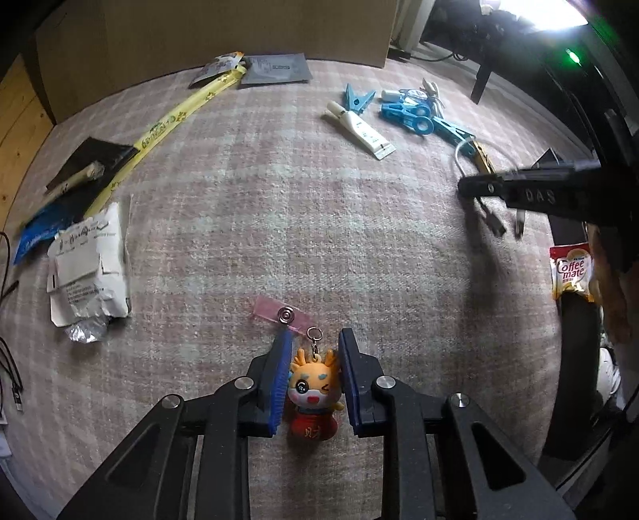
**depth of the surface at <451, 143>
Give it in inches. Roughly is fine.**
7

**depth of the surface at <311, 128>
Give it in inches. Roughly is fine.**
6

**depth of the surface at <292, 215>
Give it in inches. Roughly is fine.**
5

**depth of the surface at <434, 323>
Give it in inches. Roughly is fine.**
5

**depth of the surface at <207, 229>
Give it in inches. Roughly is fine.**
5

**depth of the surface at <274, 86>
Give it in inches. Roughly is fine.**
7

